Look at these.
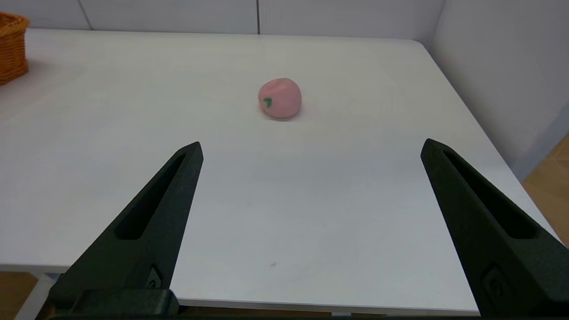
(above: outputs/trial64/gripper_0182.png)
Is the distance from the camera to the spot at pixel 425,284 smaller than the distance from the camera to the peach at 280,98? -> Yes.
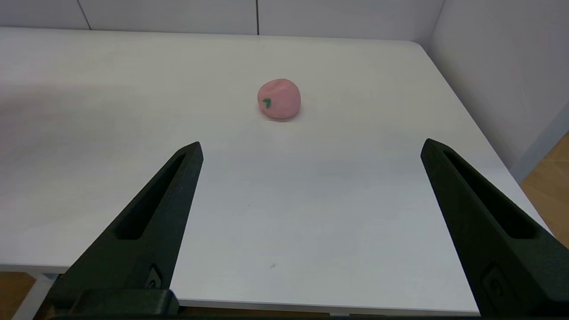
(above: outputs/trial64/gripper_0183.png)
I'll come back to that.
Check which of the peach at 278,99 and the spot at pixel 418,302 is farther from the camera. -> The peach at 278,99.
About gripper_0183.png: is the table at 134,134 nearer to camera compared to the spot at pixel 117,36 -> Yes.
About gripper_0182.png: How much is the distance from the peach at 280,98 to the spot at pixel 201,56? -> 27.2 centimetres.
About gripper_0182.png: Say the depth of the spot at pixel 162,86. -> 49.6 centimetres.
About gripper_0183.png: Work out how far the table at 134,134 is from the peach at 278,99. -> 20.8 centimetres.
